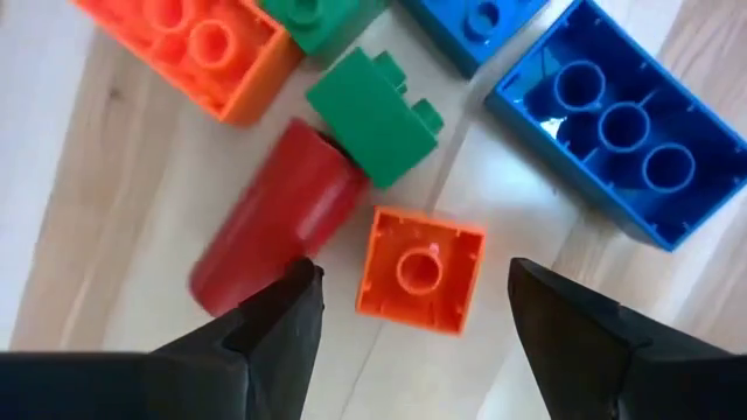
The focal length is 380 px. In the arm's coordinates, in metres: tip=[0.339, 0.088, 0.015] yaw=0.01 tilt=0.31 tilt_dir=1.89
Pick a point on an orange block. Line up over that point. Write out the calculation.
Orange block: at (424, 258)
Going straight down, the gripper lands at: (417, 278)
Error right in the picture ≈ 0.002 m
Error up in the picture ≈ 0.006 m
Picture right, in the arm's axes = (cos(yaw), sin(yaw)) = (cos(0.01), sin(0.01)) = (1.000, 0.010)
Picture up, in the arm's axes = (-sin(yaw), cos(yaw)) = (-0.010, 1.000)
Move = error right * picture right + error up * picture up = 0.002 * (1.000, 0.010) + 0.006 * (-0.010, 1.000) = (0.002, 0.006) m
Goal = tip + move = (0.339, 0.088) + (0.002, 0.006) = (0.341, 0.094) m
Length of the move = sqrt(0.002^2 + 0.006^2) = 0.006 m
Lined up before moving (within 0.02 m)? 0.006 < 0.02, so yes
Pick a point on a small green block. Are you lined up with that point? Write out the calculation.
Small green block: at (385, 132)
Going straight down, the gripper lands at: (417, 278)
Error right in the picture ≈ -0.009 m
Error up in the picture ≈ 0.040 m
Picture right, in the arm's axes = (cos(yaw), sin(yaw)) = (cos(0.01), sin(0.01)) = (1.000, 0.010)
Picture up, in the arm's axes = (-sin(yaw), cos(yaw)) = (-0.010, 1.000)
Move = error right * picture right + error up * picture up = -0.009 * (1.000, 0.010) + 0.040 * (-0.010, 1.000) = (-0.009, 0.040) m
Goal = tip + move = (0.339, 0.088) + (-0.009, 0.040) = (0.330, 0.128) m
Length of the move = sqrt((-0.009)^2 + 0.040^2) = 0.041 m
Lined up (within 0.02 m)? 0.041 >= 0.02, so no
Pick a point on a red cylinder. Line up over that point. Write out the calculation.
Red cylinder: at (307, 188)
Going straight down, the gripper lands at: (417, 278)
Error right in the picture ≈ -0.030 m
Error up in the picture ≈ 0.025 m
Picture right, in the arm's axes = (cos(yaw), sin(yaw)) = (cos(0.01), sin(0.01)) = (1.000, 0.010)
Picture up, in the arm's axes = (-sin(yaw), cos(yaw)) = (-0.010, 1.000)
Move = error right * picture right + error up * picture up = -0.030 * (1.000, 0.010) + 0.025 * (-0.010, 1.000) = (-0.030, 0.025) m
Goal = tip + move = (0.339, 0.088) + (-0.030, 0.025) = (0.309, 0.113) m
Length of the move = sqrt((-0.030)^2 + 0.025^2) = 0.039 m
Lined up before moving (within 0.02 m)? 0.039 >= 0.02, so no
